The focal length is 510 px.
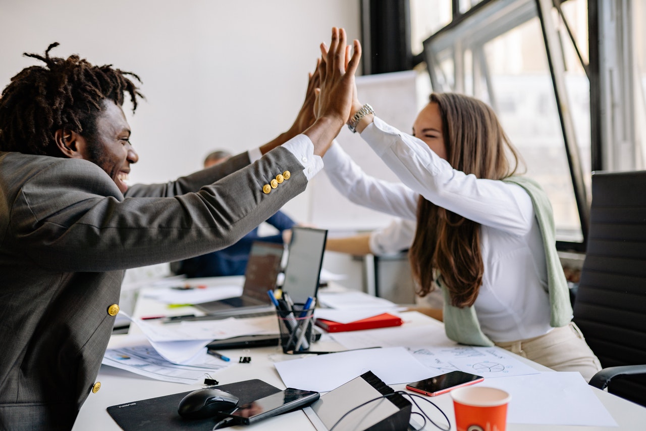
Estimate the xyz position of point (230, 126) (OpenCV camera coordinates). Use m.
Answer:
(-0.78, -0.75, 4.30)

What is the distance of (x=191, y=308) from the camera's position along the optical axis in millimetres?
1938

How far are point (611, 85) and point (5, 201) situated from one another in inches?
91.9

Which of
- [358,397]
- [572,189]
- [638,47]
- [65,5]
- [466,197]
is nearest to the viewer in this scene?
[358,397]

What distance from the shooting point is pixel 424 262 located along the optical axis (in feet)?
5.07

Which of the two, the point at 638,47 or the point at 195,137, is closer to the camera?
the point at 638,47

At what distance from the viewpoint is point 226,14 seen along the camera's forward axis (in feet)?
14.0

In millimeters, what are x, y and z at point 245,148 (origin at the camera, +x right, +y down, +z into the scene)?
(-657, -566, 4301)

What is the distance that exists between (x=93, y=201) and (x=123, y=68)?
348 cm

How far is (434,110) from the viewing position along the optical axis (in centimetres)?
153

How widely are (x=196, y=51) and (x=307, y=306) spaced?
3462mm

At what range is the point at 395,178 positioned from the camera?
3.70 meters

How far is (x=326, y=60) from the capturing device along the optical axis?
1.32m

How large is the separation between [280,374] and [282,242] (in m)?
2.04

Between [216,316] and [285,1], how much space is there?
11.1 feet

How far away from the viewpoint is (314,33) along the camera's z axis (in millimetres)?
4418

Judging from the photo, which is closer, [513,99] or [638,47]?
[638,47]

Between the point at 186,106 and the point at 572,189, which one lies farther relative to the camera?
the point at 186,106

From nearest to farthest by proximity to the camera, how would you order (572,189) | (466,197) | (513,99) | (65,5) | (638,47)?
1. (466,197)
2. (638,47)
3. (572,189)
4. (513,99)
5. (65,5)

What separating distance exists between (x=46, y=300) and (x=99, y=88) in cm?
45

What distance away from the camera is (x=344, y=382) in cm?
102

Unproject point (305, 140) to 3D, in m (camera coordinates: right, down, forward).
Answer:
(-0.04, -0.16, 1.05)

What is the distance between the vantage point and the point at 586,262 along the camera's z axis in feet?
5.02
